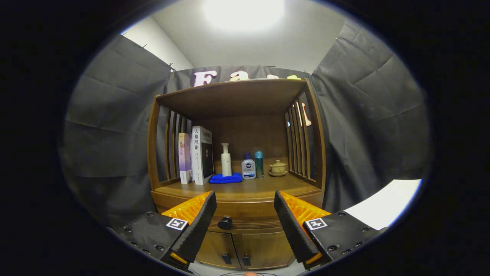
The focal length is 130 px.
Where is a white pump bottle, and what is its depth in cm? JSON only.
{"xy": [226, 160], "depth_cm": 54.8}
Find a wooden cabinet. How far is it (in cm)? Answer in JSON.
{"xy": [237, 214], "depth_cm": 28.3}
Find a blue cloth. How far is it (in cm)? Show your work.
Pixel: (226, 178)
Edge pixels: (210, 179), (242, 177)
Apparent size = sqrt((242 - 210)^2 + (179 - 177)^2) = 32 px
Physical size: about 13.1 cm
Depth = focal length * physical size / apparent size = 130 * 13.1 / 32 = 53.2 cm
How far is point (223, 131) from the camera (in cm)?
67.4
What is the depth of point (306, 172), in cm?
41.9
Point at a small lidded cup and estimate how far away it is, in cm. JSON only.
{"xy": [278, 167], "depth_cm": 54.2}
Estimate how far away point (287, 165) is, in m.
0.628
